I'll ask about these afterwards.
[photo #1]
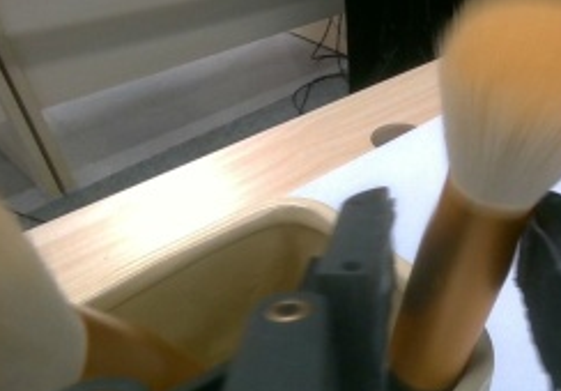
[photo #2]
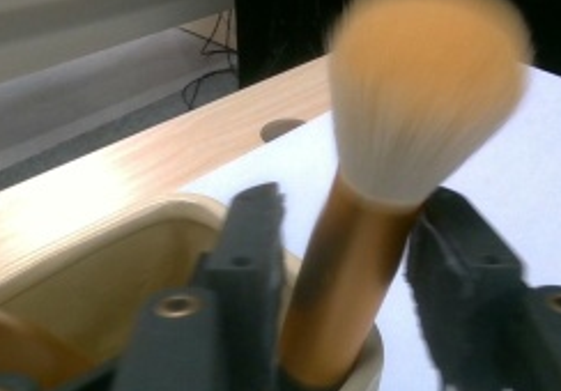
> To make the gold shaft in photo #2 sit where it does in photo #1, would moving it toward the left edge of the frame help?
no
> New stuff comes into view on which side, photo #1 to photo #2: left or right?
right
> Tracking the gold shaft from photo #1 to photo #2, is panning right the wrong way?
yes
